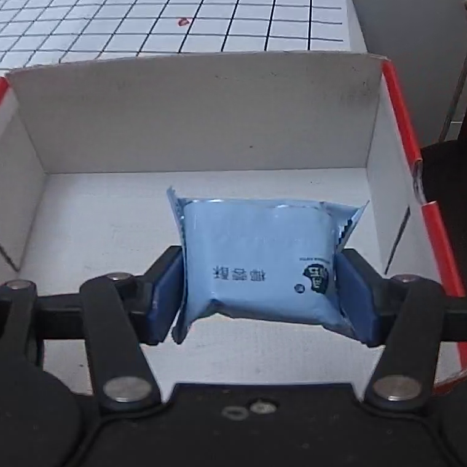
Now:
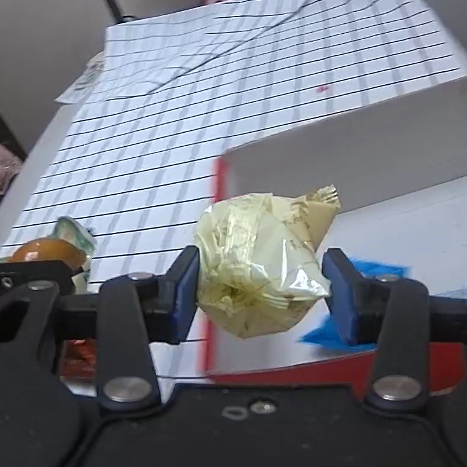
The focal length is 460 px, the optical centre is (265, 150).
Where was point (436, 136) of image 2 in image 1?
[266, 112]
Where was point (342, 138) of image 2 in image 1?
[145, 86]
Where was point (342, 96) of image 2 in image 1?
[202, 35]
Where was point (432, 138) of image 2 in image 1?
[261, 114]
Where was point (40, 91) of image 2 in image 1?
out of view
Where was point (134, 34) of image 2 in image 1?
out of view
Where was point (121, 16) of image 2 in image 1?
out of view
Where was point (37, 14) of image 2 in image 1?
out of view
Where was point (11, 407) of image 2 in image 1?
on the gripper
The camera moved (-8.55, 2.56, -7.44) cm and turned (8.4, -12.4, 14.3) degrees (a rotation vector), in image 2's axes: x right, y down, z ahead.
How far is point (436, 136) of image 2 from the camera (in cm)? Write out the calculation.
Match in image 1: (266, 112)
Lens distortion: too large to triangulate
Depth by eye ≈ 39.9 cm
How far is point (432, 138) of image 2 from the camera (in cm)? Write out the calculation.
Match in image 1: (261, 114)
Lens distortion: too large to triangulate
Depth by eye ≈ 40.0 cm
